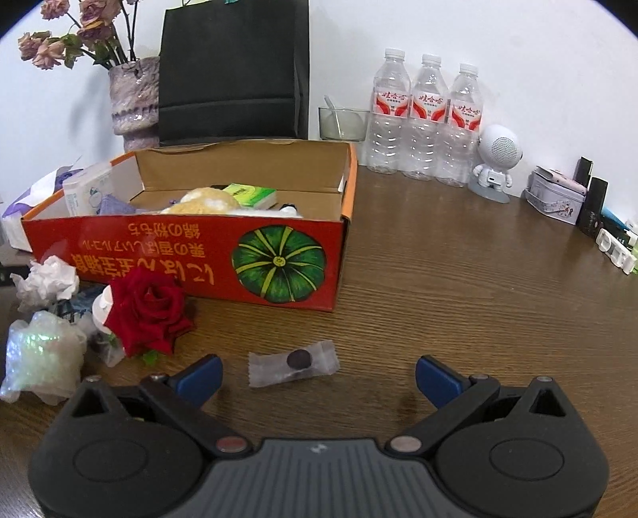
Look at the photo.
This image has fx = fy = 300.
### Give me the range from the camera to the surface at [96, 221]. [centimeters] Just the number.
16.6

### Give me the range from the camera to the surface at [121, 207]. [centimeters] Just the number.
27.0

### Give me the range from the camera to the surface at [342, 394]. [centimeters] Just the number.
15.3

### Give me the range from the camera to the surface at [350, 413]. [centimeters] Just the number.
14.4

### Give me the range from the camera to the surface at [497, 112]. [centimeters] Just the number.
39.7

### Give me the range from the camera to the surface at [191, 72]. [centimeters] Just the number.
35.3

